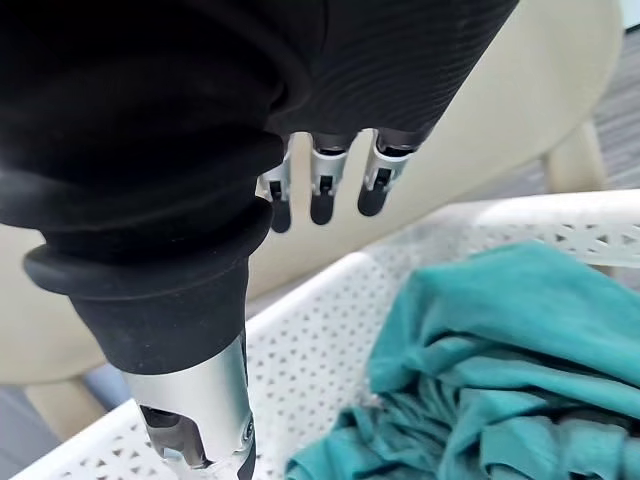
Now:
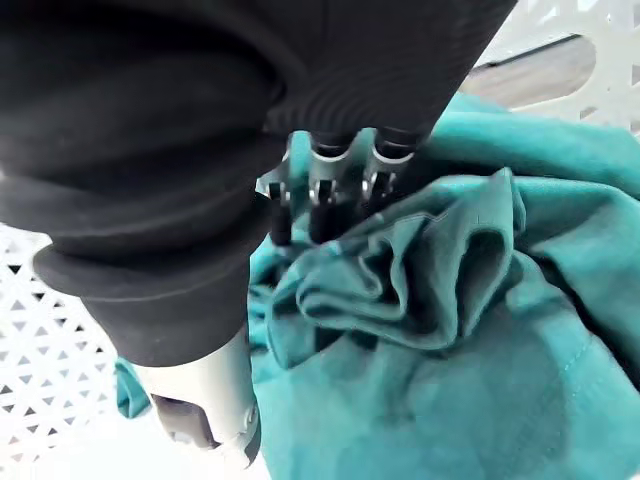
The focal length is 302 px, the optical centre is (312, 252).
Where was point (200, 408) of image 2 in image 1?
on the gripper
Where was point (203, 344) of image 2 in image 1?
on the gripper
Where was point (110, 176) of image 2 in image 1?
on the gripper
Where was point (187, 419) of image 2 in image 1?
on the gripper
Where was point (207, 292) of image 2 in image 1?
on the gripper
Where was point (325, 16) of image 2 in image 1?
on the gripper
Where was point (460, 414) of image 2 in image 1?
out of view
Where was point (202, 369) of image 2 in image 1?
on the gripper
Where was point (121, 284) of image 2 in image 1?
on the gripper
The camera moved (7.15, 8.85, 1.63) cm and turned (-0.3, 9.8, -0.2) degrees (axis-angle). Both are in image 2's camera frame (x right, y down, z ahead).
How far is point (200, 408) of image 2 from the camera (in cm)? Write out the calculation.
Same point in image 1: it moves with the camera, so can't triangulate
Depth ≈ 8.7 cm
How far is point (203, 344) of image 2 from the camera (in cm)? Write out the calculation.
Same point in image 1: it moves with the camera, so can't triangulate
Depth ≈ 7.4 cm
